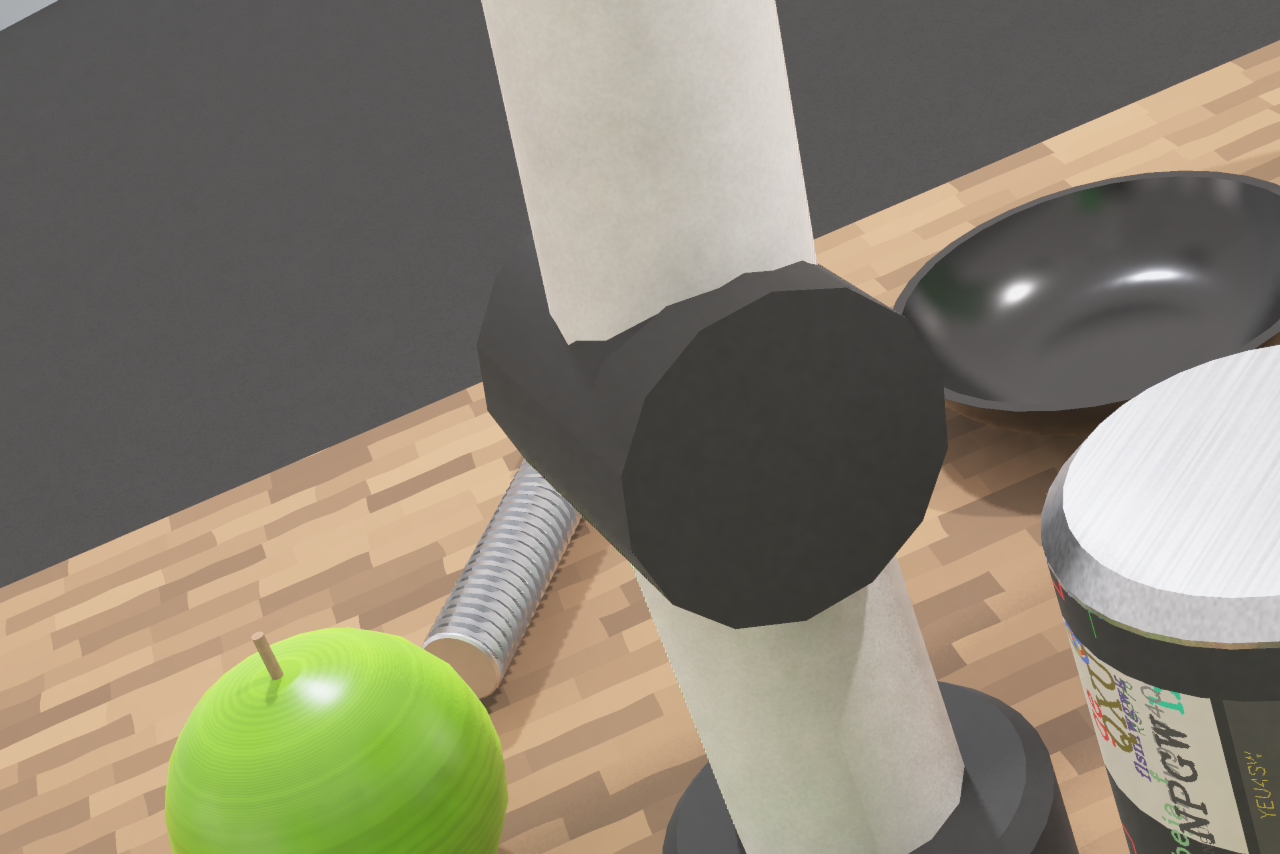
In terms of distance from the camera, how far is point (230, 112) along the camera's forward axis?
314.7 cm

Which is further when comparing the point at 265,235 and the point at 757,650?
the point at 265,235

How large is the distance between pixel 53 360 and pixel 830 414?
94.12 inches

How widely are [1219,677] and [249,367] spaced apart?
2221 millimetres

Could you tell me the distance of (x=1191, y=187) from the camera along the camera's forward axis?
594mm

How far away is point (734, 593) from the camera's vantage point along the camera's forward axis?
35.7 cm

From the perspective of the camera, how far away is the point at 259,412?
2368 mm

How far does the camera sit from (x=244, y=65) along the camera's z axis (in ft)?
10.80

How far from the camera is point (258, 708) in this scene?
454 millimetres

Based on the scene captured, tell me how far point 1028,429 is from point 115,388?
209.4 centimetres

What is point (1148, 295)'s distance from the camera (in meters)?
0.59

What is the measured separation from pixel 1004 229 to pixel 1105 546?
0.998ft

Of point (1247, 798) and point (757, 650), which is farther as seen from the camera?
point (757, 650)

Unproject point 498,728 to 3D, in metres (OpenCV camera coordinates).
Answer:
(-0.032, 0.068, 0.532)

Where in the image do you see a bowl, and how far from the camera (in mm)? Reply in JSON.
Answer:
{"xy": [1099, 296], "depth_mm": 598}

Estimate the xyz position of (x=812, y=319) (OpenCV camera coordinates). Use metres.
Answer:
(0.025, -0.016, 0.346)

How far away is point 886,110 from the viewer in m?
2.50

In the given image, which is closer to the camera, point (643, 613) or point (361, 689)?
point (361, 689)
